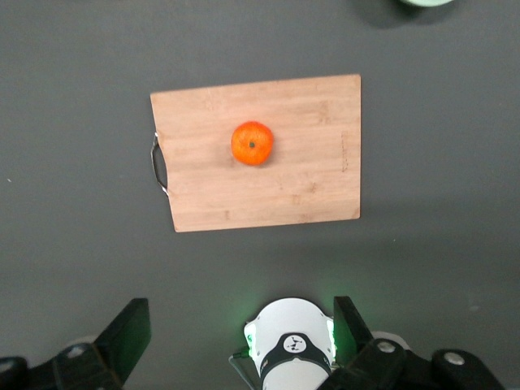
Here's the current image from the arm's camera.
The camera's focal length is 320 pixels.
need width of the orange
Report lengths in meters. Just the number.
0.061
